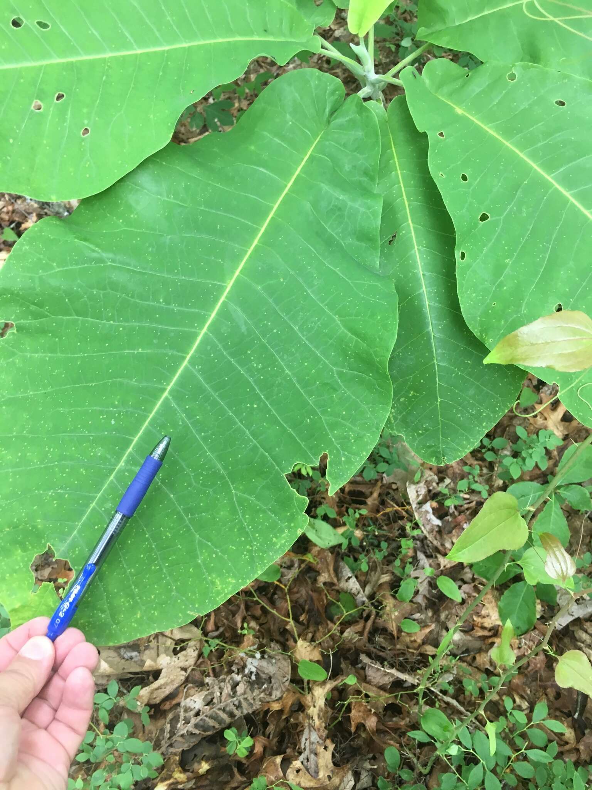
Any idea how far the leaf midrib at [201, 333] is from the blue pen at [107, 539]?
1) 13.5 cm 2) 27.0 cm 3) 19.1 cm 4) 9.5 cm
1
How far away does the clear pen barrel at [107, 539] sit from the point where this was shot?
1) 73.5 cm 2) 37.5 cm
2
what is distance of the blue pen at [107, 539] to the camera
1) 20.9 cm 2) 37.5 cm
2
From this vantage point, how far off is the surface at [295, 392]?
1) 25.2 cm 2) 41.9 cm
2
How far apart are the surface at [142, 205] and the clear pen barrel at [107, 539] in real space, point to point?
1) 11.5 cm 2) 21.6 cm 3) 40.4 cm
2
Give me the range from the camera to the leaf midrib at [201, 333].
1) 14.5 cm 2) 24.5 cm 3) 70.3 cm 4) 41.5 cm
4
